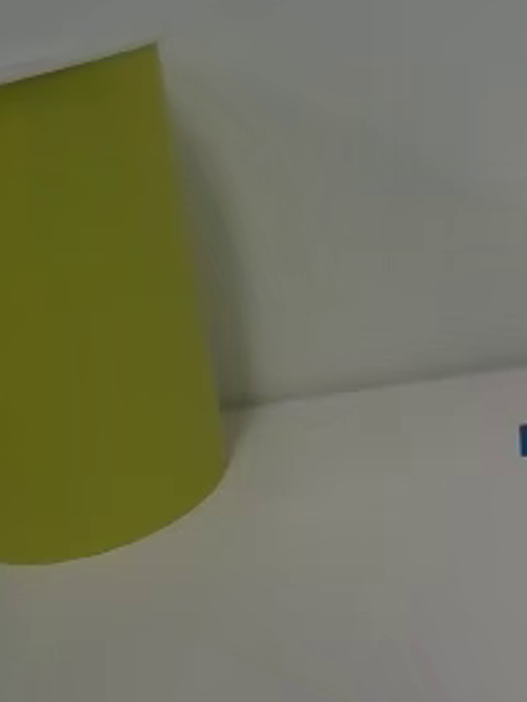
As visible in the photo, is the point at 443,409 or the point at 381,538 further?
the point at 443,409

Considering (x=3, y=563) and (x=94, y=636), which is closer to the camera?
(x=94, y=636)

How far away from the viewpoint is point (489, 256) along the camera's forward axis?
619mm

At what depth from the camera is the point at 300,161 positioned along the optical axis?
623mm

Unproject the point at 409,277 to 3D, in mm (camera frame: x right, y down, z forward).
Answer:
(91, -44, 637)

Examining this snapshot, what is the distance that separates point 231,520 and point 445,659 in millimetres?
186

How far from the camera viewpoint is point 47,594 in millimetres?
523

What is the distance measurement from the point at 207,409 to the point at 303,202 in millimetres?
146

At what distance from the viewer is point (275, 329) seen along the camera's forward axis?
0.672m

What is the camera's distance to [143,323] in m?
0.517

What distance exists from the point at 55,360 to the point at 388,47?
9.97 inches

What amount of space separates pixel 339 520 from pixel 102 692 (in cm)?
15.1

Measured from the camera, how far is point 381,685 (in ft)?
1.267

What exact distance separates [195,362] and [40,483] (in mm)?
105

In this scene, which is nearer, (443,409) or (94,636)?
(94,636)

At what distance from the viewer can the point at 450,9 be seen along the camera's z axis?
1.853 ft

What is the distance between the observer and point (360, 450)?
0.585 m

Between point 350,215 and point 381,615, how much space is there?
0.918 ft

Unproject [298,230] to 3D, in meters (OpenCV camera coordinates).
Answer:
(0.022, -0.072, 0.641)

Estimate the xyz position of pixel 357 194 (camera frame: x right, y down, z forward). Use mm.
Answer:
(57, -92, 623)

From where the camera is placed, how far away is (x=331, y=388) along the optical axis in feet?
2.231
